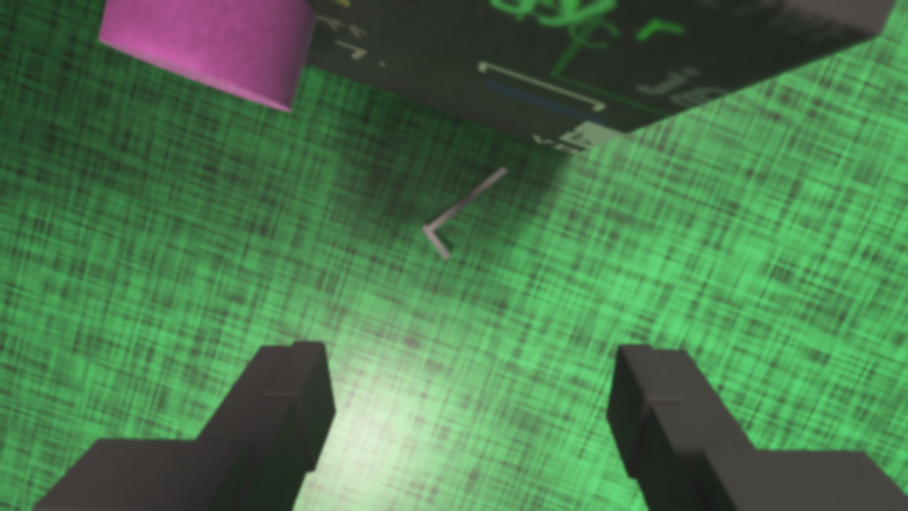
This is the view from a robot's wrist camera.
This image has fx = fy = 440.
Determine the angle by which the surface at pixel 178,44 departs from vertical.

About 75 degrees.

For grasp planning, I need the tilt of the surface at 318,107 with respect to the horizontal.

About 0 degrees.

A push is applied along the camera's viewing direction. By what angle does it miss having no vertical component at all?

About 82 degrees.

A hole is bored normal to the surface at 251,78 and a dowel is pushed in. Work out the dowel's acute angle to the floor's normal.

About 56 degrees.

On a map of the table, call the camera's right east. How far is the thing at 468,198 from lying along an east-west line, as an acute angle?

About 38 degrees.

